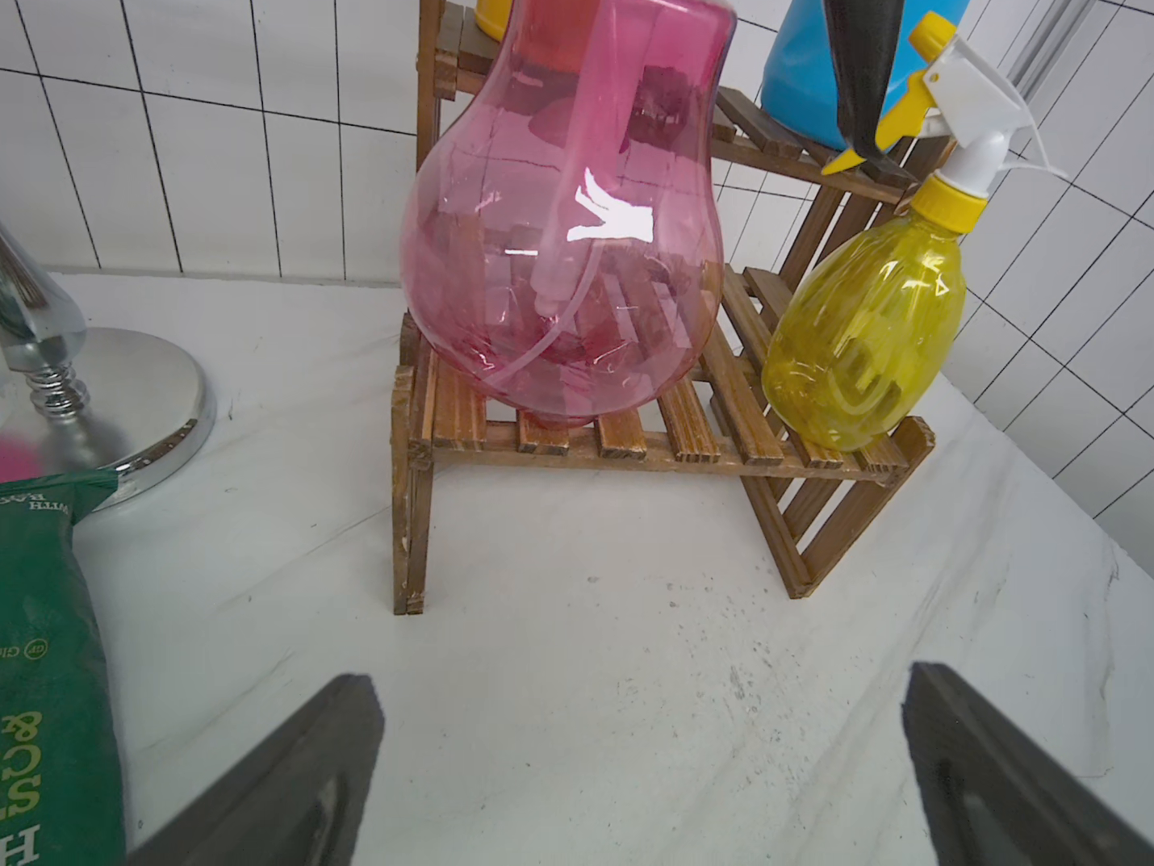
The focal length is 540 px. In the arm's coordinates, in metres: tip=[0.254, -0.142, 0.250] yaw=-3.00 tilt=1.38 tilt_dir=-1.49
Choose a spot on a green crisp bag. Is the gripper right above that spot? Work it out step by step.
Green crisp bag: at (3, 793)
Going straight down, the gripper lands: below the image
Offset right in the image ≈ -0.181 m
Offset up in the image ≈ 0.030 m
Image right, in the arm's axes = (cos(yaw), sin(yaw)) = (cos(-3.00), sin(-3.00)) = (-0.990, -0.141)
Image up, in the arm's axes = (-sin(yaw), cos(yaw)) = (0.141, -0.990)
Move = offset right · image right + offset up · image up = -0.181 · (-0.990, -0.141) + 0.030 · (0.141, -0.990) = (0.183, -0.004) m
Target = tip + move = (0.254, -0.142) + (0.183, -0.004) = (0.437, -0.146) m
Length of the move = √(0.183² + (-0.004)²) = 0.183 m
Lined up (within 0.02 m)? 0.183 ≥ 0.02, so no
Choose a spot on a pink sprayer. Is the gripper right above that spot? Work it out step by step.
Pink sprayer: at (562, 232)
Going straight down, the gripper lands: below the image
Offset right in the image ≈ -0.024 m
Offset up in the image ≈ 0.150 m
Image right, in the arm's axes = (cos(yaw), sin(yaw)) = (cos(-3.00), sin(-3.00)) = (-0.990, -0.141)
Image up, in the arm's axes = (-sin(yaw), cos(yaw)) = (0.141, -0.990)
Move = offset right · image right + offset up · image up = -0.024 · (-0.990, -0.141) + 0.150 · (0.141, -0.990) = (0.045, -0.145) m
Target = tip + move = (0.254, -0.142) + (0.045, -0.145) = (0.299, -0.287) m
Length of the move = √(0.045² + (-0.145)²) = 0.152 m
Lined up (within 0.02 m)? 0.152 ≥ 0.02, so no
